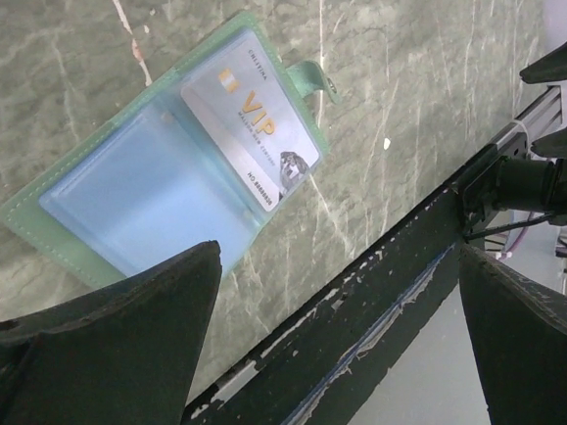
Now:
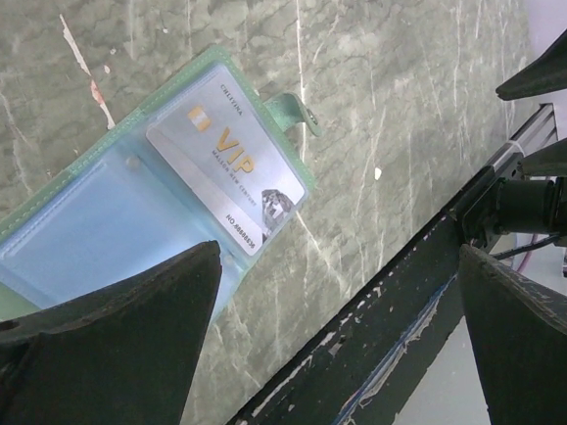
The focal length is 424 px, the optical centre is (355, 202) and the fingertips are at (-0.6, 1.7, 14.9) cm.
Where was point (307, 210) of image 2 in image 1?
[319, 173]
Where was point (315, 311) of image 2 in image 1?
[322, 268]
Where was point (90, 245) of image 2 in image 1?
[129, 191]
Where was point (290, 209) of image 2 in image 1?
[305, 171]
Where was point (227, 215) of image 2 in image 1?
[249, 173]
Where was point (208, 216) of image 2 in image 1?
[232, 173]
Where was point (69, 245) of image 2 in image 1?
[111, 189]
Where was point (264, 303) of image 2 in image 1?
[276, 256]
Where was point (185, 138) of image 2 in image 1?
[215, 99]
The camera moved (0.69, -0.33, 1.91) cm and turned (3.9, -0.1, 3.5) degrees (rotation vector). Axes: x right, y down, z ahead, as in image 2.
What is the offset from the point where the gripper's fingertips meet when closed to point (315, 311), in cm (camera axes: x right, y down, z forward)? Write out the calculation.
In image 1: (322, 268)
Lens distortion: small
Without the rotation = (322, 268) rotated by (-3.9, 0.1, -3.5) degrees = (327, 300)
Shift in x = 327 - 315 = 12 px
Pixels from centre = 327 - 355 = -28 px
Depth = (focal length * move right - pixels from centre * move ahead) / shift = (424 * 0.69 - (-28) * 1.91) / 12 = (292.56 - (-53.48)) / 12 = 346.04 / 12 = 28.8 cm
Right of the camera = (x - centre x) * depth / focal length = (315 - 355) * 28.8 / 424 = -2.7 cm
Down from the camera = (y - centre y) * depth / focal length = (311 - 202) * 28.8 / 424 = 7.4 cm
Offset = (right, down, depth) - fingertips = (-2.7, 7.4, 28.8) - (-0.6, 1.7, 14.9) = (-2.1, 5.7, 13.9) cm
Between the fingers? no
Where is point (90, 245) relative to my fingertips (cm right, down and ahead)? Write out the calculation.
In image 1: (129, 191)
Lens distortion: small
Without the rotation = (129, 191) rotated by (-3.9, 0.1, -3.5) degrees = (130, 234)
Shift in x = 130 - 90 = 40 px
Pixels from centre = 130 - 355 = -225 px
Depth = (focal length * move right - pixels from centre * move ahead) / shift = (424 * 0.69 - (-225) * 1.91) / 40 = (292.56 - (-429.75)) / 40 = 722.31 / 40 = 18.1 cm
Right of the camera = (x - centre x) * depth / focal length = (90 - 355) * 18.1 / 424 = -11.3 cm
Down from the camera = (y - centre y) * depth / focal length = (245 - 202) * 18.1 / 424 = 1.8 cm
Offset = (right, down, depth) - fingertips = (-11.3, 1.8, 18.1) - (-0.6, 1.7, 14.9) = (-10.7, 0.1, 3.2) cm
Between the fingers? no
